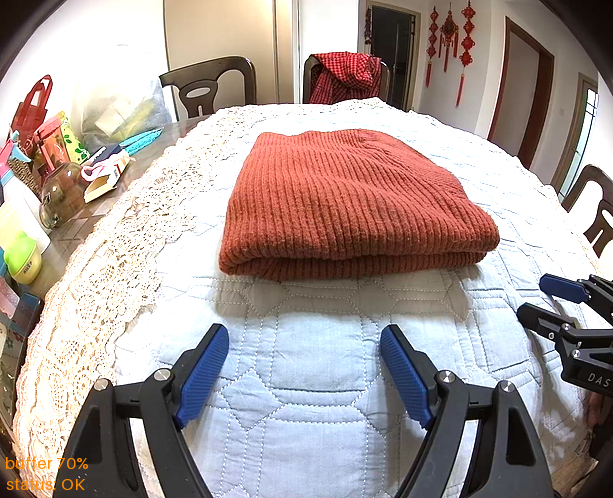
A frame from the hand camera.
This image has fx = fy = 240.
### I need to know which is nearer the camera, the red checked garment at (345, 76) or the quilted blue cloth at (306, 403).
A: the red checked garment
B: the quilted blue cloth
B

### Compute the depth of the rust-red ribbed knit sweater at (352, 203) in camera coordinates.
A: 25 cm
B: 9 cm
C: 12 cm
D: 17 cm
C

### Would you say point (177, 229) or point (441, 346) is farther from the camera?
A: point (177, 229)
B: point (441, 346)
A

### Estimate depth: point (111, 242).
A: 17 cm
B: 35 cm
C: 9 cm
A

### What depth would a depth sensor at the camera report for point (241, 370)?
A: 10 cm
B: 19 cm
A

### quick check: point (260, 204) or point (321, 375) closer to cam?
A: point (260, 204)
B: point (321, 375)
B

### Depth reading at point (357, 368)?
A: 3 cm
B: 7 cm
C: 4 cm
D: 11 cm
D

